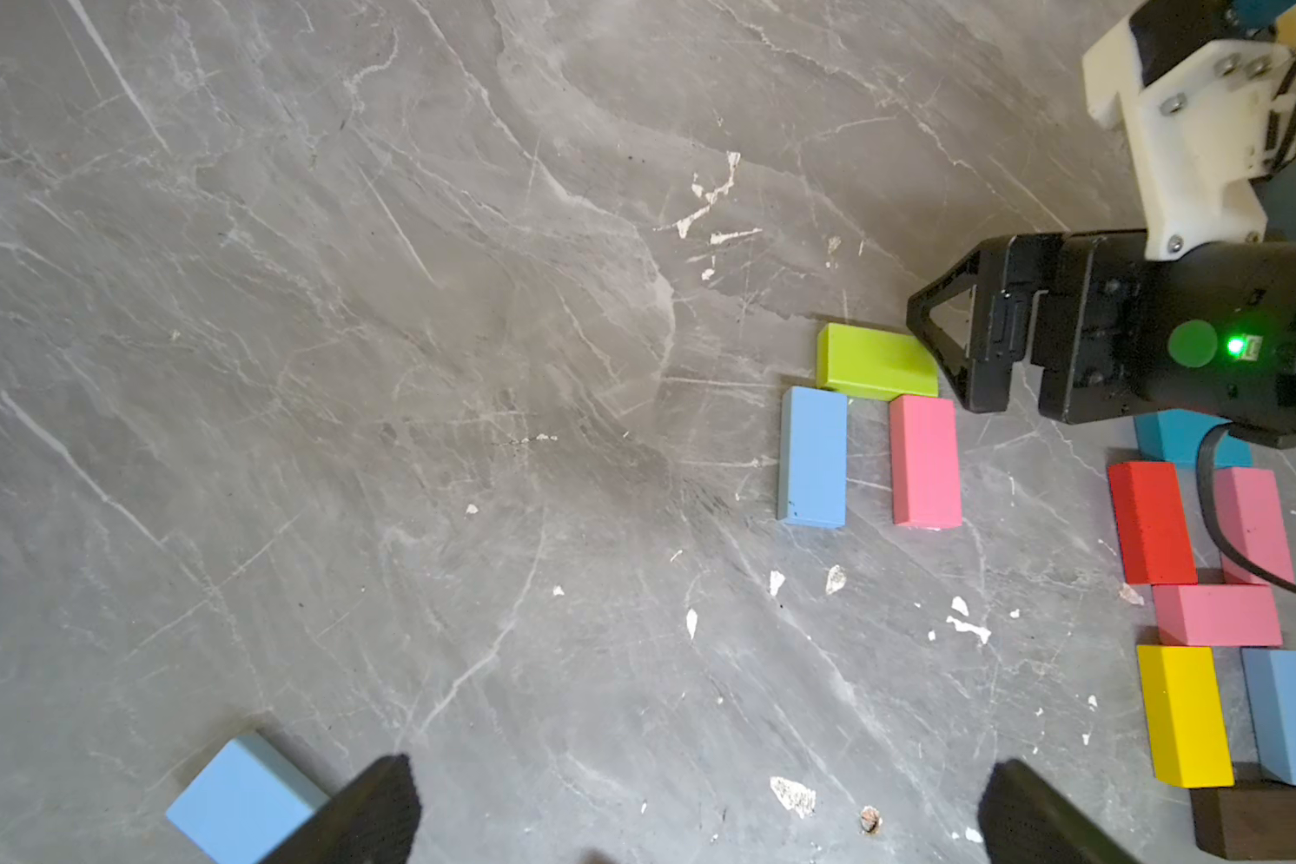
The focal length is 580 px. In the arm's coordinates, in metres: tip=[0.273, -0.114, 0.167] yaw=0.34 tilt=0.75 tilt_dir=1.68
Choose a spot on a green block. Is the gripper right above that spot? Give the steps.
Green block: pixel (871, 363)
Going straight down, the gripper lands at: (607, 689)
Gap right in the image ≈ 0.124 m
Gap up in the image ≈ 0.143 m
Image right, in the arm's axes = (cos(yaw), sin(yaw)) = (cos(0.34), sin(0.34)) = (0.943, 0.333)
Image up, in the arm's axes = (-sin(yaw), cos(yaw)) = (-0.333, 0.943)
Move = gap right × image right + gap up × image up = 0.124 × (0.943, 0.333) + 0.143 × (-0.333, 0.943) = (0.069, 0.176) m
Goal = tip + move = (0.273, -0.114) + (0.069, 0.176) = (0.342, 0.062) m
Distance to move = √(0.069² + 0.176²) = 0.189 m
Lined up (within 0.02 m)? 0.189 ≥ 0.02, so no
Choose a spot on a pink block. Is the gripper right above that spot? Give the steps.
Pink block: pixel (923, 418)
Going straight down, the gripper lands at: (607, 689)
Gap right in the image ≈ 0.150 m
Gap up in the image ≈ 0.118 m
Image right, in the arm's axes = (cos(yaw), sin(yaw)) = (cos(0.34), sin(0.34)) = (0.943, 0.333)
Image up, in the arm's axes = (-sin(yaw), cos(yaw)) = (-0.333, 0.943)
Move = gap right × image right + gap up × image up = 0.150 × (0.943, 0.333) + 0.118 × (-0.333, 0.943) = (0.102, 0.161) m
Goal = tip + move = (0.273, -0.114) + (0.102, 0.161) = (0.375, 0.047) m
Distance to move = √(0.102² + 0.161²) = 0.191 m
Lined up (within 0.02 m)? 0.191 ≥ 0.02, so no
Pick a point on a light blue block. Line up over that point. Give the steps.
Light blue block: pixel (814, 410)
Going straight down, the gripper lands at: (607, 689)
Gap right in the image ≈ 0.092 m
Gap up in the image ≈ 0.118 m
Image right, in the arm's axes = (cos(yaw), sin(yaw)) = (cos(0.34), sin(0.34)) = (0.943, 0.333)
Image up, in the arm's axes = (-sin(yaw), cos(yaw)) = (-0.333, 0.943)
Move = gap right × image right + gap up × image up = 0.092 × (0.943, 0.333) + 0.118 × (-0.333, 0.943) = (0.047, 0.142) m
Goal = tip + move = (0.273, -0.114) + (0.047, 0.142) = (0.320, 0.028) m
Distance to move = √(0.047² + 0.142²) = 0.150 m
Lined up before moving (within 0.02 m)? 0.150 ≥ 0.02, so no
